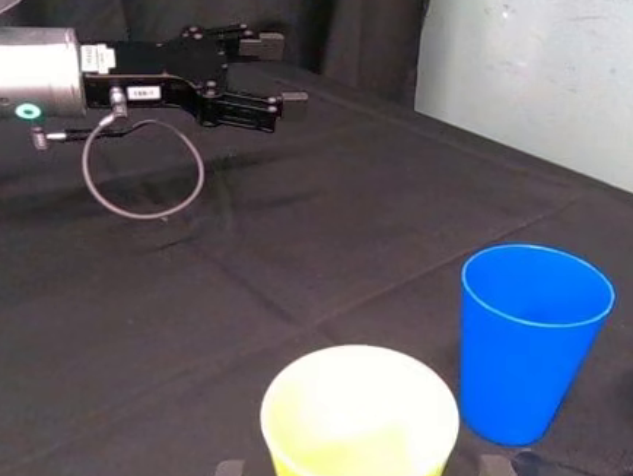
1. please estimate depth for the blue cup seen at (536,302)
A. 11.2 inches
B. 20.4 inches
A
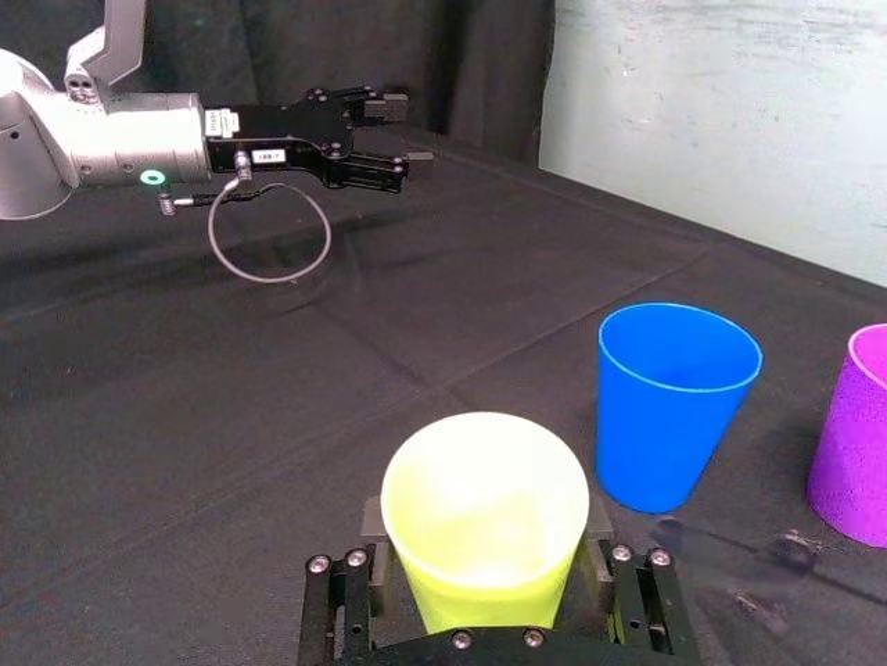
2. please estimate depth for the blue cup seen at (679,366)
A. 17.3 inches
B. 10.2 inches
B
